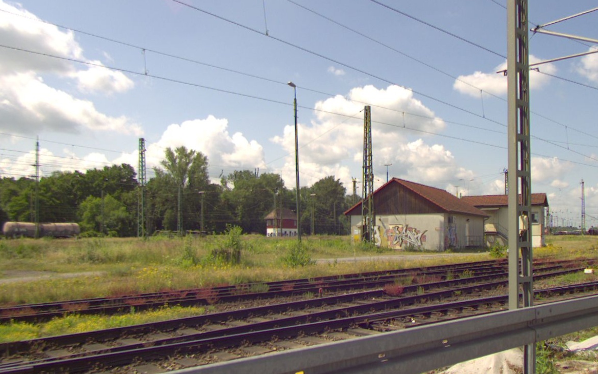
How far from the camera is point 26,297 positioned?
1355cm

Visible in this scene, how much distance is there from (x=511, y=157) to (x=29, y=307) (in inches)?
433

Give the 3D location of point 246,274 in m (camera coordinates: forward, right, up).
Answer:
(17.76, -1.81, -2.95)

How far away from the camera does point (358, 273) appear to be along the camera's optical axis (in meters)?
20.4

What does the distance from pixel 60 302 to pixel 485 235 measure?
5075 cm

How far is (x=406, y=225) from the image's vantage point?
4550cm

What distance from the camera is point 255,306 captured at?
12.5 meters

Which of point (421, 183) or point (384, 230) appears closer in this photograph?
point (384, 230)

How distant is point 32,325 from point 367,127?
125 ft

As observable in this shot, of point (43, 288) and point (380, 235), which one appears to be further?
point (380, 235)

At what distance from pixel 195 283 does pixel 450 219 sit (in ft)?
110

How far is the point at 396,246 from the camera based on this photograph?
150 ft

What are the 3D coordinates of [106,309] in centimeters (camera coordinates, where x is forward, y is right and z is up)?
(1148, -432, -265)

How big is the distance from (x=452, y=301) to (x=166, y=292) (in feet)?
26.0

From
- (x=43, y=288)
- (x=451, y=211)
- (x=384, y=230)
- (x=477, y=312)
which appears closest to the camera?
(x=477, y=312)

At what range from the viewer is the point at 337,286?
52.3ft

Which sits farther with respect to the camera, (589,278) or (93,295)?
(589,278)

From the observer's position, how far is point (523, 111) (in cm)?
605

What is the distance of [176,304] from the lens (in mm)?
12514

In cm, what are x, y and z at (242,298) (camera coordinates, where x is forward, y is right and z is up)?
(1365, -151, -290)

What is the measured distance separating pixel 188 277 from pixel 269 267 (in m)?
3.56

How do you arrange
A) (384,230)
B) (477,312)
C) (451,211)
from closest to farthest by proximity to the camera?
(477,312) < (451,211) < (384,230)

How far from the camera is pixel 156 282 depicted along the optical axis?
612 inches
